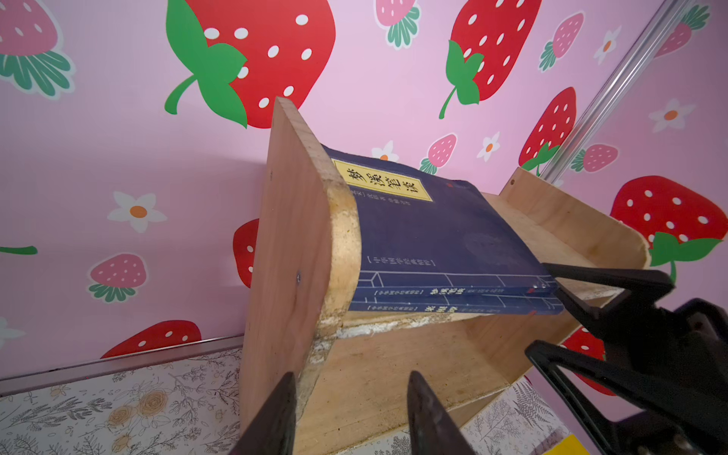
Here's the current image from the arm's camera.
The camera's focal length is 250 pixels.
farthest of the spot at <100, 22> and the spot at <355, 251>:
the spot at <100, 22>
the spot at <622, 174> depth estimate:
23.9 in
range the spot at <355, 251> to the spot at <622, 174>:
32.5 in
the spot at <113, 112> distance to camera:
11.2 in
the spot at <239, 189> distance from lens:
15.6 in
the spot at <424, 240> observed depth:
7.1 in
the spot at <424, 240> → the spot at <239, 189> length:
12.7 in
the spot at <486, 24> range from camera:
16.1 in
